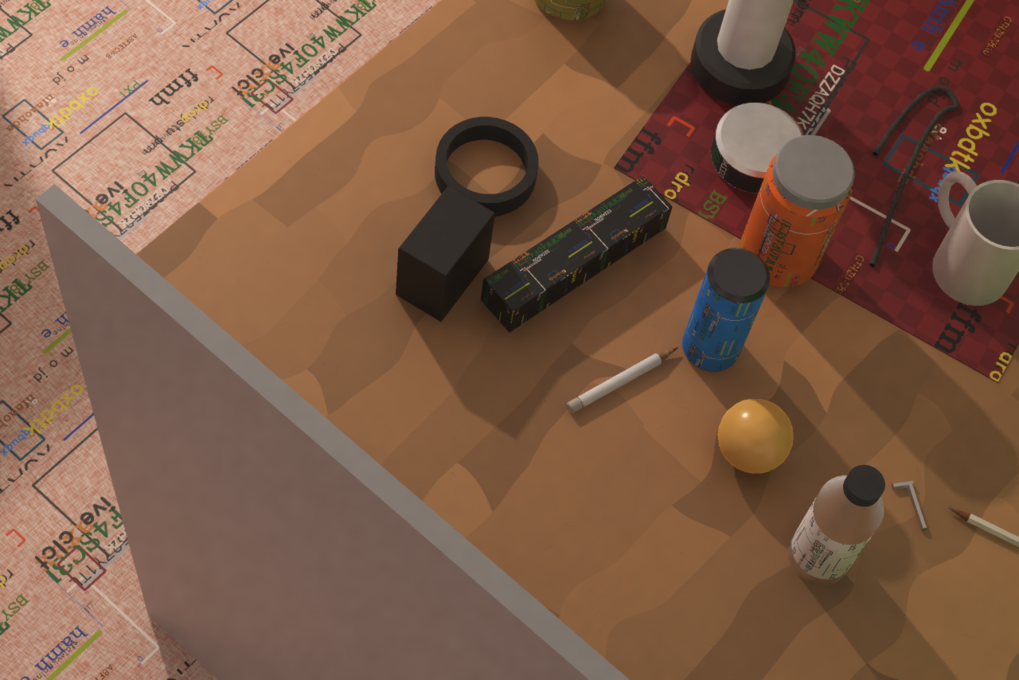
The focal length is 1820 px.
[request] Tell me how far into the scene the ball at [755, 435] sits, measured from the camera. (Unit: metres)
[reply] Approximately 1.53 m
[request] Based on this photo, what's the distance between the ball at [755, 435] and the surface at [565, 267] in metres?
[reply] Approximately 0.23 m
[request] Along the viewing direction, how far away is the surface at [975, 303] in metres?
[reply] Approximately 1.67 m
